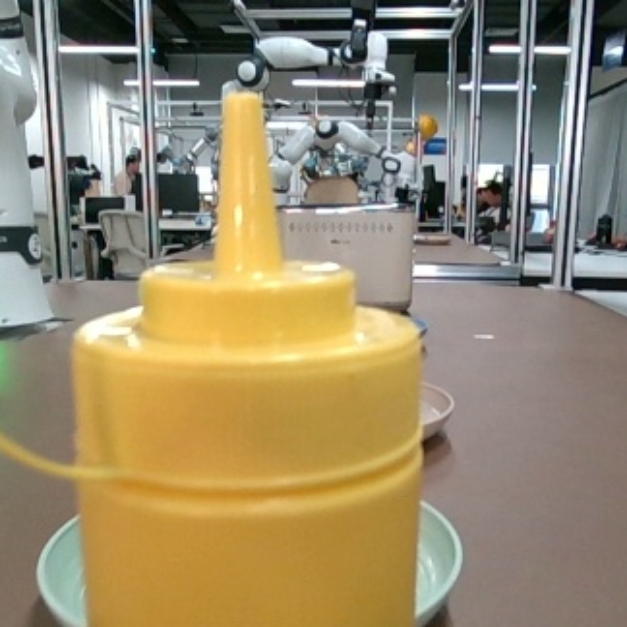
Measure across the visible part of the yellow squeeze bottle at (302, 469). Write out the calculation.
Physical span ~ 4.8 cm
Edges: (120, 469), (418, 469)
Span in the image = 418 - 120 = 298 px
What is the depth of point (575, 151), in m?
1.70
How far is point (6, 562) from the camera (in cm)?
39.7
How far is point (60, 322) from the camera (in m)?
1.16
